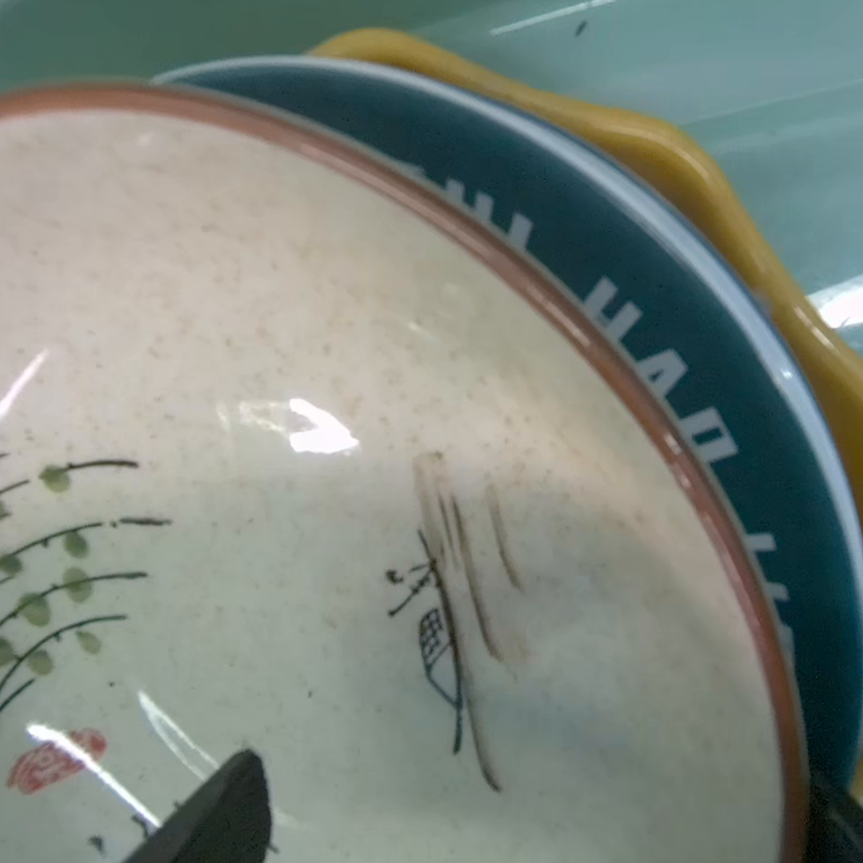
Distance from the claw tips to the yellow scalloped plate at (847, 400) is estimated at 7.5 cm.
The cream brush-marked plate at (259, 476) lies at roughly 9.4 cm from the camera.
The dark-rimmed plate at (681, 290) appears at a camera distance of 7.7 cm.
To face the cream brush-marked plate at (259, 476) head-on, the hand should translate 3.9 cm left and 4.1 cm up.
To point right at the dark-rimmed plate at (681, 290), I need to shift 2.2 cm right and 7.0 cm up.
